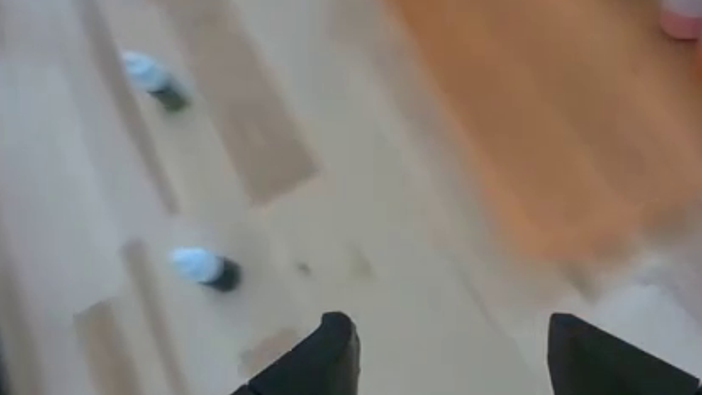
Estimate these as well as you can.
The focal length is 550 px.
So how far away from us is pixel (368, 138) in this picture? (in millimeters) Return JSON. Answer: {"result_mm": 332}
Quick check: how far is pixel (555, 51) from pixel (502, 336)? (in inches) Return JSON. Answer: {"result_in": 6.6}
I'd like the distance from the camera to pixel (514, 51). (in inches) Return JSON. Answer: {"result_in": 12.8}
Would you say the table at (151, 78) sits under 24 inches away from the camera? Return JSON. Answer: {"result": true}
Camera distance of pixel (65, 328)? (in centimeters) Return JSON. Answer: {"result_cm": 34.5}
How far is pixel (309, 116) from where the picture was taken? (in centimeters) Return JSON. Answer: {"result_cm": 34.9}
